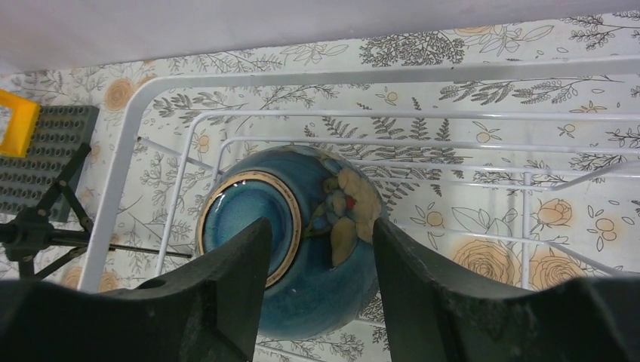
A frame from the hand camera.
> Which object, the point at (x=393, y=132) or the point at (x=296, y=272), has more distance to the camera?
point at (x=393, y=132)
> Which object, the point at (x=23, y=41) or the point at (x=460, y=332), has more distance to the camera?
point at (x=23, y=41)
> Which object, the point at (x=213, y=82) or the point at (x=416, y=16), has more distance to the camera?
point at (x=416, y=16)
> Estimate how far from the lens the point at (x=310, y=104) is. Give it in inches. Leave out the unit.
10.9
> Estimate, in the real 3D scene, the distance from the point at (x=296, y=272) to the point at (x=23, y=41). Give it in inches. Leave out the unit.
16.0
